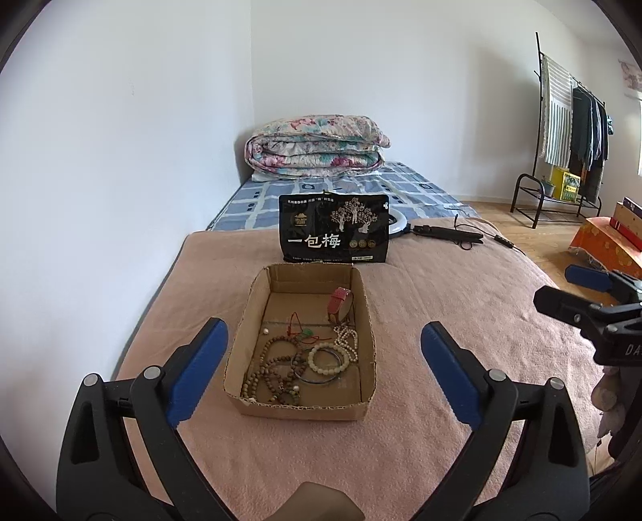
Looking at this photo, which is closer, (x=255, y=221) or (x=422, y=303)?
(x=422, y=303)

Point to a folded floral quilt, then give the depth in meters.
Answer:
(316, 146), 1.167 meters

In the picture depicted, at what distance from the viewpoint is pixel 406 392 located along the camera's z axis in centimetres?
28.0

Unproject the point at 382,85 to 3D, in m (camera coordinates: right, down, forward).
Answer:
(0.425, -1.168, 1.398)

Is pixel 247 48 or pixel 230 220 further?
pixel 247 48

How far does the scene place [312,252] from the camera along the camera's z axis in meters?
0.539

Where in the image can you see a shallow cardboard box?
(245,305)

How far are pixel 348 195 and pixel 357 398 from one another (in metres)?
0.381

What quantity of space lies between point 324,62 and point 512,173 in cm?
189.8

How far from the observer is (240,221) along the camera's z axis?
77.5 cm

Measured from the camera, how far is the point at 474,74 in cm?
129.9

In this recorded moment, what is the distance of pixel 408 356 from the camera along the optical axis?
329 mm

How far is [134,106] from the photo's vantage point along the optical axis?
1.101 ft

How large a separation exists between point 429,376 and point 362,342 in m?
0.112

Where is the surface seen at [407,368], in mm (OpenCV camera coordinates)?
(122, 165, 313)

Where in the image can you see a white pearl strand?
(346, 337)

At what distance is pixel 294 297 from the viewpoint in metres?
0.449

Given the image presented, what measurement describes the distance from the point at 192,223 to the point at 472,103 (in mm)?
2081

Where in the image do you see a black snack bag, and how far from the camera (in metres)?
(335, 235), 0.530 metres

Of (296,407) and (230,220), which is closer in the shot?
(296,407)

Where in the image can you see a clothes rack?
(569, 132)

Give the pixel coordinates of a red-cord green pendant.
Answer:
[306, 333]

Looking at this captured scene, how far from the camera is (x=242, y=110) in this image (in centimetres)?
117.0
